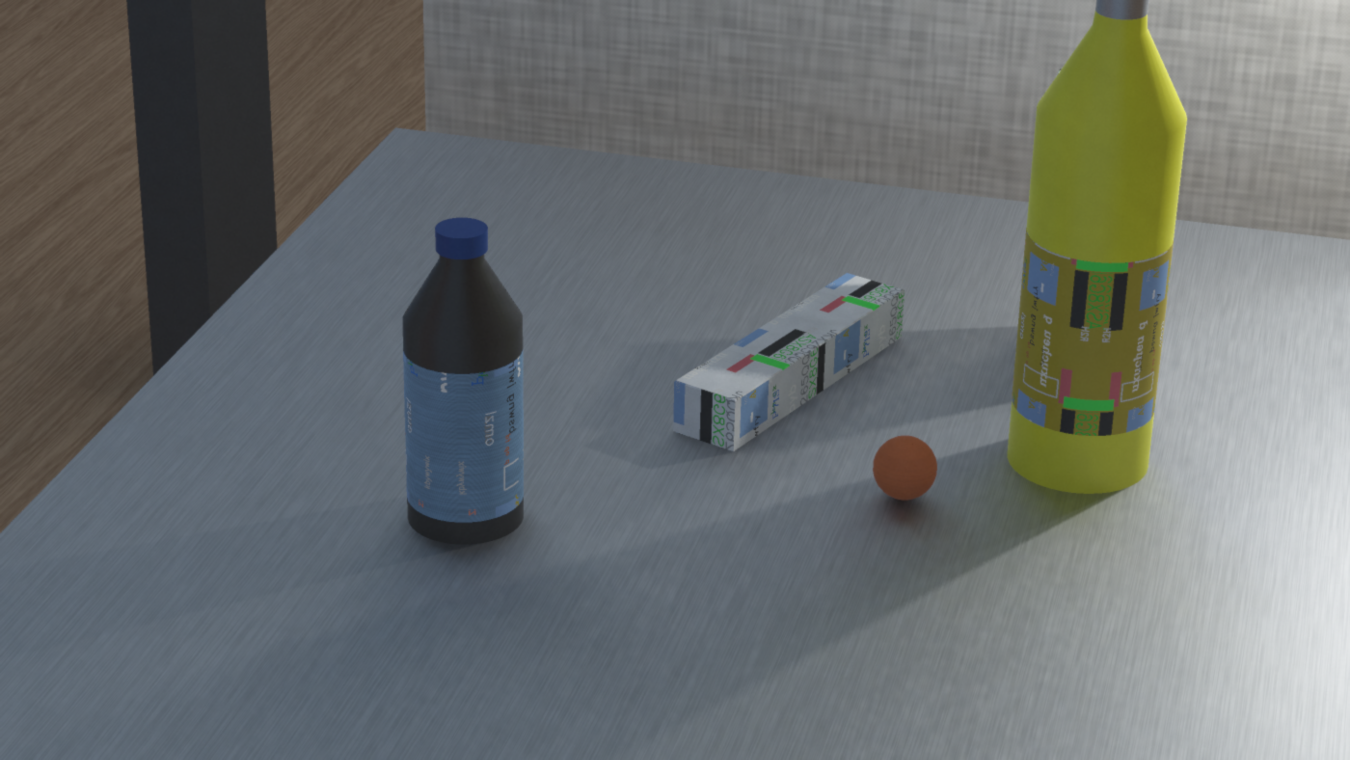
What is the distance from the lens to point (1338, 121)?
2.116m

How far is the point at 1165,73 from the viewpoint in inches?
63.00

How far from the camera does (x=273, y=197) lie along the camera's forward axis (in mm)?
3565

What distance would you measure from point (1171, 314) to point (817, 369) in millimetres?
290

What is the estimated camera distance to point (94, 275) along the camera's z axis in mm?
3868

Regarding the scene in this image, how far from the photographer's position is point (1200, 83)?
2.131m

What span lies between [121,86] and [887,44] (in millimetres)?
2602

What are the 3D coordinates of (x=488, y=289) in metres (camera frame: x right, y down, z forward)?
(-0.106, -0.051, 1.565)

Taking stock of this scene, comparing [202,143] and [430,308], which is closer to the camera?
[430,308]

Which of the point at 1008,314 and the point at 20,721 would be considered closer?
the point at 20,721

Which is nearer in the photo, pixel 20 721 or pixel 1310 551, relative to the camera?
pixel 20 721

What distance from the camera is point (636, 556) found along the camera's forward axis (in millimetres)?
1606

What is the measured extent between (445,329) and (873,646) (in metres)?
0.300

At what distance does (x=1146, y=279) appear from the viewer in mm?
1628

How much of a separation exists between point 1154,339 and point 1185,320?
0.865 ft

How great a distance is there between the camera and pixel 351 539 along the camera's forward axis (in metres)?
1.617

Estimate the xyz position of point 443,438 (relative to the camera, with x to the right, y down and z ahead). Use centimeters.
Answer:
(-13.4, 3.4, 158.4)
